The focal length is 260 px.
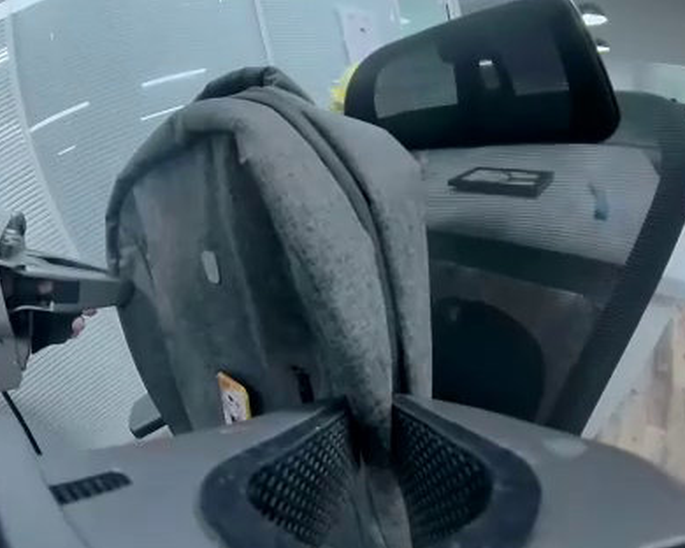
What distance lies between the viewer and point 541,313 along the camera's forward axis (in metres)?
0.268

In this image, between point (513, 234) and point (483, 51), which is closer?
point (483, 51)

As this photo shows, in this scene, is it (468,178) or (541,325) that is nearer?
(541,325)

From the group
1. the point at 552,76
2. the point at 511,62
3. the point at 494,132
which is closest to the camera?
the point at 552,76

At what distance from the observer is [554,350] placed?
0.254 metres

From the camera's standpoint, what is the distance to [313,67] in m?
1.267

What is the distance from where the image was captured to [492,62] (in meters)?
0.216

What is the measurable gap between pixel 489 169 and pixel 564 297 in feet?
0.620

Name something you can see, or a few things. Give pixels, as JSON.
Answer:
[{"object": "backpack", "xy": [267, 267]}, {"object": "grey strap", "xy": [357, 489]}]

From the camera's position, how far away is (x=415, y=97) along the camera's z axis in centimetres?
31.0

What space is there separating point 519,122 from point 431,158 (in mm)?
144

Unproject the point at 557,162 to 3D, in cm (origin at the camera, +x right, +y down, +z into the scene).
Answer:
(23.8, -12.8, 22.7)

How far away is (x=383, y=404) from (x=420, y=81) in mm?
376

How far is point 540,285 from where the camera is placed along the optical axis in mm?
272

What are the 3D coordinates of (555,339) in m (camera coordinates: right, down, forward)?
(0.254, 0.081, 0.253)

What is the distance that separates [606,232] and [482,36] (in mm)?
265

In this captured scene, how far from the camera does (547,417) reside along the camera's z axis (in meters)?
0.250

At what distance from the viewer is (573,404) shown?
225 millimetres
